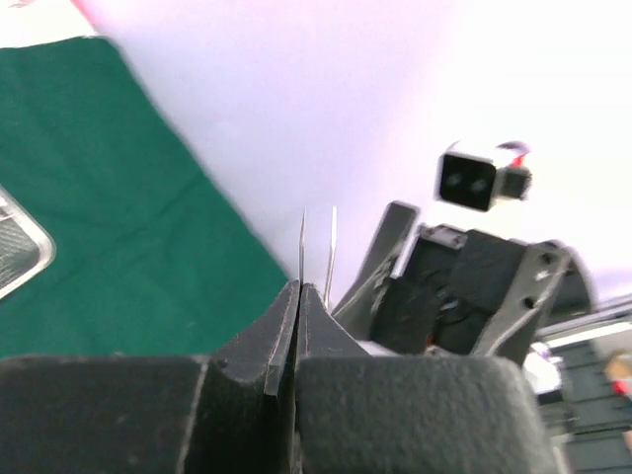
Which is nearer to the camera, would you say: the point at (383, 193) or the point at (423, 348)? the point at (423, 348)
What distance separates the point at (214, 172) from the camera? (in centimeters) approximately 79.0 centimeters
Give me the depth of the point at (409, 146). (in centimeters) approximately 67.6 centimeters
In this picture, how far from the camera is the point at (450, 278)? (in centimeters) approximately 26.0 centimeters
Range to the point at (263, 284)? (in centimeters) approximately 75.4 centimeters
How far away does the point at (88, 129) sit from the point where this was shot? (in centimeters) approximately 56.7 centimeters
